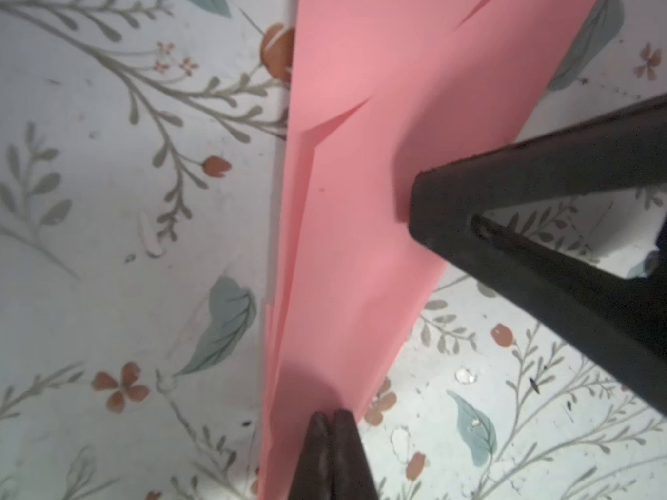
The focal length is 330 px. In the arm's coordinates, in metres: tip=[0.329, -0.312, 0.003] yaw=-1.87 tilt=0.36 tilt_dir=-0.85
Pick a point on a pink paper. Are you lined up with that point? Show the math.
Pink paper: at (380, 182)
Spot straight below the gripper: (328, 422)
Error right in the picture ~ 0.014 m
Error up in the picture ~ 0.066 m
Picture right, in the arm's axes = (cos(yaw), sin(yaw)) = (cos(-1.87), sin(-1.87)) = (-0.295, -0.956)
Picture up, in the arm's axes = (-sin(yaw), cos(yaw)) = (0.956, -0.295)
Move = error right * picture right + error up * picture up = 0.014 * (-0.295, -0.956) + 0.066 * (0.956, -0.295) = (0.059, -0.033) m
Target = tip + move = (0.329, -0.312) + (0.059, -0.033) = (0.388, -0.345) m
Distance to move = sqrt(0.059**2 + (-0.033)**2) = 0.068 m
Lined up (within 0.02 m)? 0.068 >= 0.02, so no
